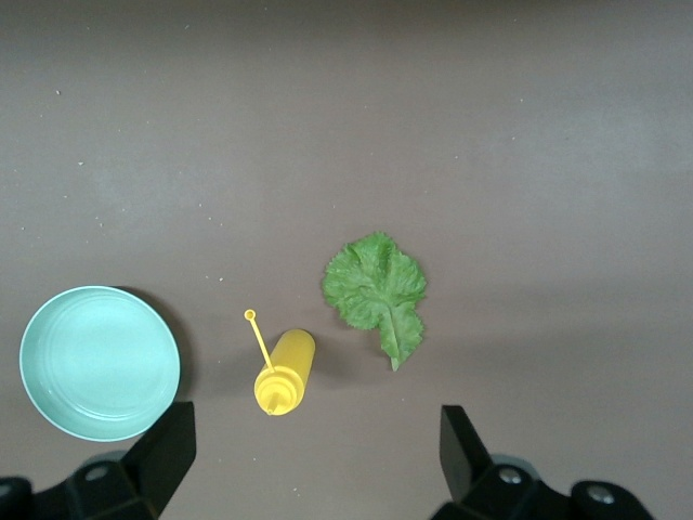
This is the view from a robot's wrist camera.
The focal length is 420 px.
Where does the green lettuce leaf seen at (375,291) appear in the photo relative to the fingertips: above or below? above
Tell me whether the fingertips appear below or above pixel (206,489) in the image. above
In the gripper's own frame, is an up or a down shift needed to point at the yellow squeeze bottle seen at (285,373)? down
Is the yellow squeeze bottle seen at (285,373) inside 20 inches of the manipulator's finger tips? yep
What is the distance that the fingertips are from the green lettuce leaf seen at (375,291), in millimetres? 360 millimetres
